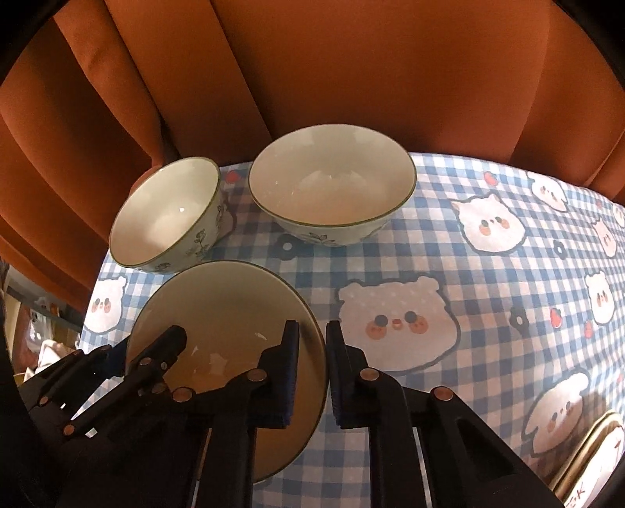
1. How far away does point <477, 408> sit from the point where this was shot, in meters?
0.130 m
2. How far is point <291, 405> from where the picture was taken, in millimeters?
70 mm
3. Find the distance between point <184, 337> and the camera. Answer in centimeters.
13.8 cm
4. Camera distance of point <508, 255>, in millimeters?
186 mm
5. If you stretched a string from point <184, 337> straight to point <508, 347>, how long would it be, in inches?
10.0 in
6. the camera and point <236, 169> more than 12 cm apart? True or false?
True
